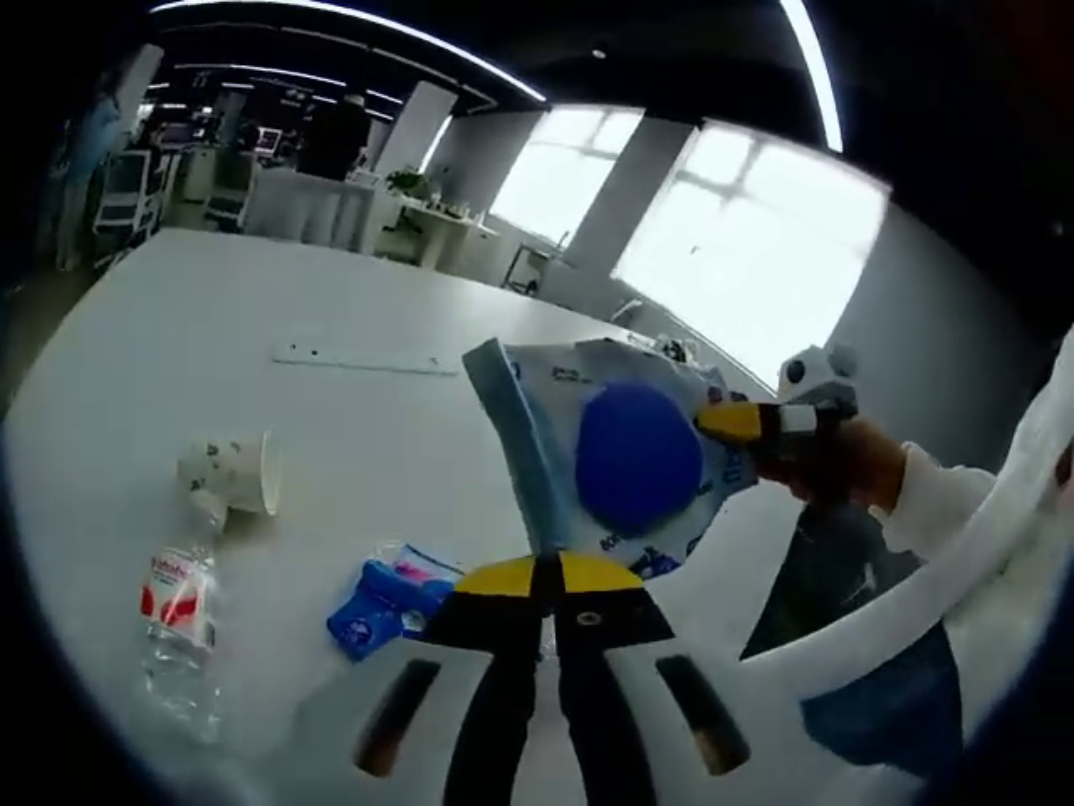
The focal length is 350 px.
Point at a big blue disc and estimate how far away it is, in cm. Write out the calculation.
Pixel: (640, 462)
Edge pixels: (639, 383), (639, 534)
Size in the image = 534 - 383 = 151 px
Actual size ≈ 9.4 cm
Depth = focal length · actual size / size in the image = 350 · 9.4 / 151 = 21.8 cm
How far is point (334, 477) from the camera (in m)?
0.28
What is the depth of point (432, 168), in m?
5.14
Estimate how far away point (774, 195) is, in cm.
184.8
